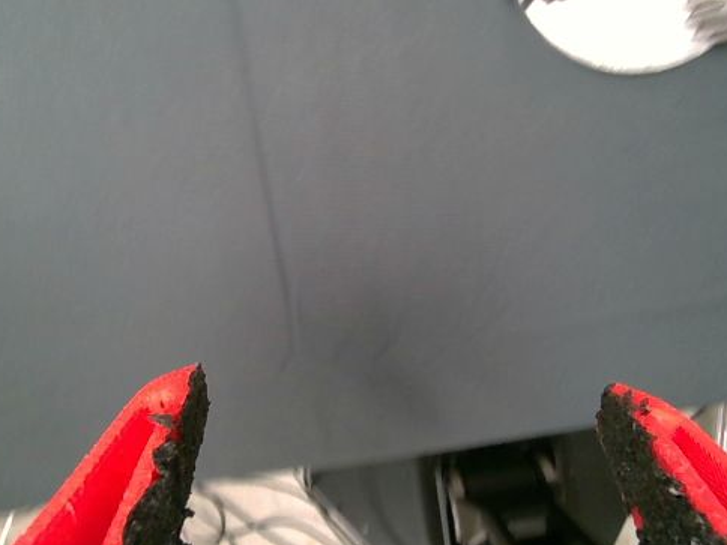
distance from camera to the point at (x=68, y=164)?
0.299 meters from the camera.

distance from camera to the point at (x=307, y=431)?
0.341 meters from the camera.

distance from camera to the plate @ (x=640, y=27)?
0.299 meters from the camera.

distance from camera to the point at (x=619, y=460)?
0.093 meters from the camera.

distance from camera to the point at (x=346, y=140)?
0.304 meters from the camera.

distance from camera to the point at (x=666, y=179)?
0.321 meters from the camera.

